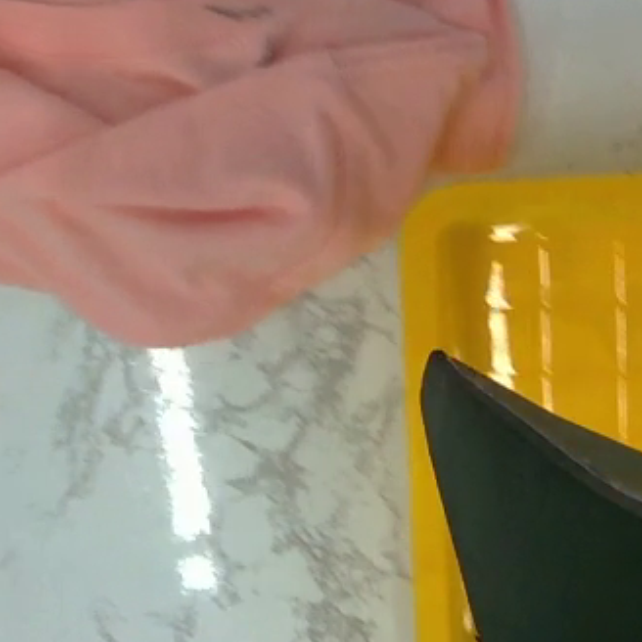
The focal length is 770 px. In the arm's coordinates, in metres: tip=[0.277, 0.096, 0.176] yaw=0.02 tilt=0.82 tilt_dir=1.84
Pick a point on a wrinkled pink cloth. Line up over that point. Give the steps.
Wrinkled pink cloth: at (179, 91)
Going straight down, the gripper lands at: (312, 291)
Error right in the picture ≈ -0.044 m
Error up in the picture ≈ 0.077 m
Picture right, in the arm's axes = (cos(yaw), sin(yaw)) = (cos(0.02), sin(0.02)) = (1.000, 0.020)
Picture up, in the arm's axes = (-sin(yaw), cos(yaw)) = (-0.020, 1.000)
Move = error right × picture right + error up × picture up = -0.044 × (1.000, 0.020) + 0.077 × (-0.020, 1.000) = (-0.046, 0.076) m
Target = tip + move = (0.277, 0.096) + (-0.046, 0.076) = (0.231, 0.172) m
Length of the move = √((-0.046)² + 0.076²) = 0.089 m
Already lined up (within 0.02 m)? 0.089 ≥ 0.02, so no
